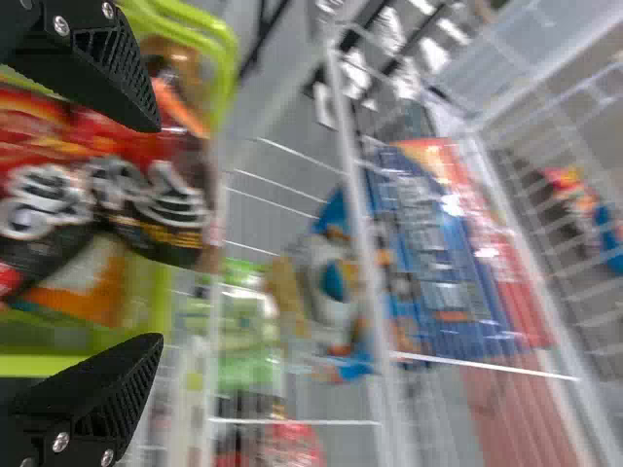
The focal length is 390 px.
What distance is the spot at (x=476, y=351) from the camera at?
A) 18.0 centimeters
B) 37.3 centimeters
=> B) 37.3 centimeters
the depth at the spot at (x=317, y=87)?
A) 234.3 centimeters
B) 368.6 centimeters
C) 148.9 centimeters
D) 580.0 centimeters
=> A) 234.3 centimeters
Say the depth of the spot at (x=466, y=352).
A) 37.4 centimeters
B) 24.2 centimeters
C) 57.7 centimeters
D) 89.1 centimeters
=> A) 37.4 centimeters
How far away from the viewer does the spot at (x=329, y=155) sit?
A) 207.3 centimeters
B) 119.8 centimeters
C) 358.6 centimeters
=> A) 207.3 centimeters
distance camera the spot at (x=400, y=218)
A) 21.8 centimeters
B) 86.6 centimeters
C) 43.4 centimeters
=> C) 43.4 centimeters
Q: distance between the spot at (x=476, y=351) and the spot at (x=400, y=218)?
A) 7.5 centimeters
B) 15.9 centimeters
C) 33.4 centimeters
D) 70.2 centimeters
=> B) 15.9 centimeters
Which of the spot at (x=386, y=348) and the spot at (x=303, y=241) is the camera farther from?
A) the spot at (x=386, y=348)
B) the spot at (x=303, y=241)
=> B) the spot at (x=303, y=241)
